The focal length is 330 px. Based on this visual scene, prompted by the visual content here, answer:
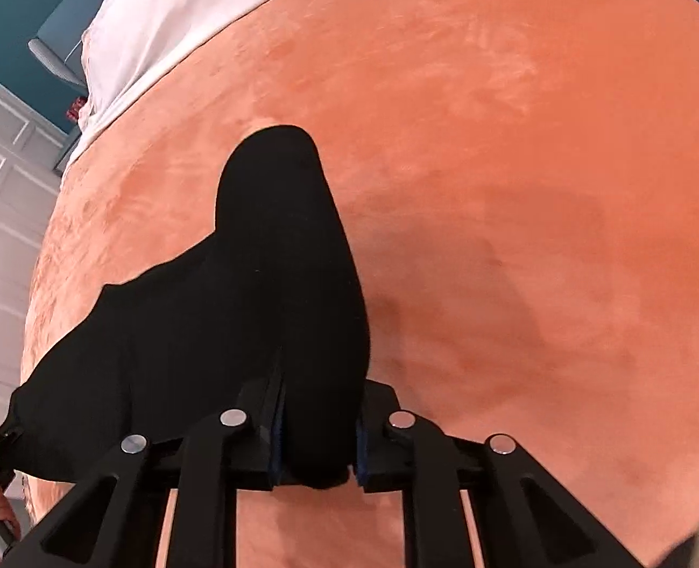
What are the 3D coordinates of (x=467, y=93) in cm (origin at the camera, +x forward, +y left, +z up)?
(25.5, -11.3, 17.2)

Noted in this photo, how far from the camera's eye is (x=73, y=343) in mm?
326

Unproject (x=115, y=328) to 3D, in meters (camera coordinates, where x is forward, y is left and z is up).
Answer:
(0.295, 0.253, -0.051)

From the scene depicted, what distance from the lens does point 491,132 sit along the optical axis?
23.2 cm

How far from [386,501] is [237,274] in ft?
0.651

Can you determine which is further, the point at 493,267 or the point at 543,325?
the point at 493,267

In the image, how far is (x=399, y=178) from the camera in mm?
250

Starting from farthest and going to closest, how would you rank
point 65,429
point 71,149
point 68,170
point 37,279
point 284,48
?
point 71,149
point 68,170
point 37,279
point 284,48
point 65,429

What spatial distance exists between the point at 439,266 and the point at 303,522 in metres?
0.194

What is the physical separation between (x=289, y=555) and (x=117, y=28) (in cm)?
132.4

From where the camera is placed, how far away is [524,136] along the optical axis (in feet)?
0.717

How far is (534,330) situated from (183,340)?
260mm

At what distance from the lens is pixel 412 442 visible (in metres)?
0.073

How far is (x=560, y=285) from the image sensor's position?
175 mm

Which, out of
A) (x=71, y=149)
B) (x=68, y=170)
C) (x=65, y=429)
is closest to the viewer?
(x=65, y=429)

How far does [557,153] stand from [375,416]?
0.770ft

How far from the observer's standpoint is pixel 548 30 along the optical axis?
0.246 m

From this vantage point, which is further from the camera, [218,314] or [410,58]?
[410,58]

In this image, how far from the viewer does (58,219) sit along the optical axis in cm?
65.5

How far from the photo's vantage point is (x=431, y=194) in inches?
9.20

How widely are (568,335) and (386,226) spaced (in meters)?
0.147

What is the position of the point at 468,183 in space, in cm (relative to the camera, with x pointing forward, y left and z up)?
(22.5, -8.8, 7.2)

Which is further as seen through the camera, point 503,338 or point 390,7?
point 390,7
